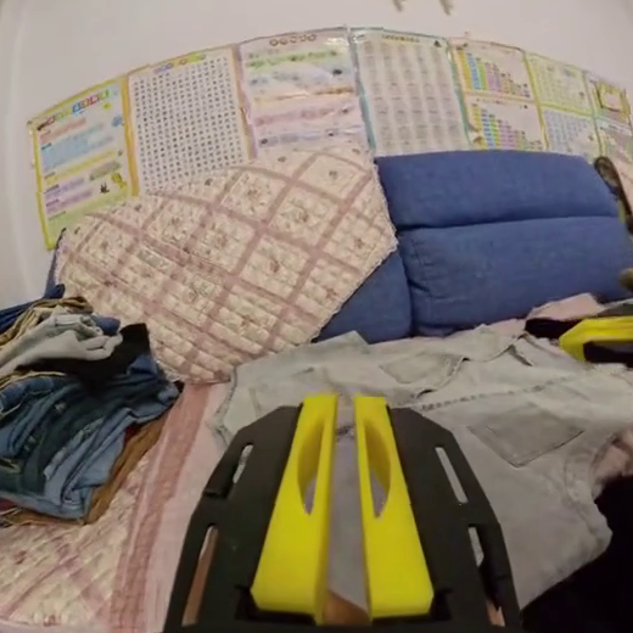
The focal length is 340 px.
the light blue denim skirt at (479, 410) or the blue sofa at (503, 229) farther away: the blue sofa
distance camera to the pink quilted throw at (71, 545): 0.46 m
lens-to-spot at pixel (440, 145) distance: 1.79 m
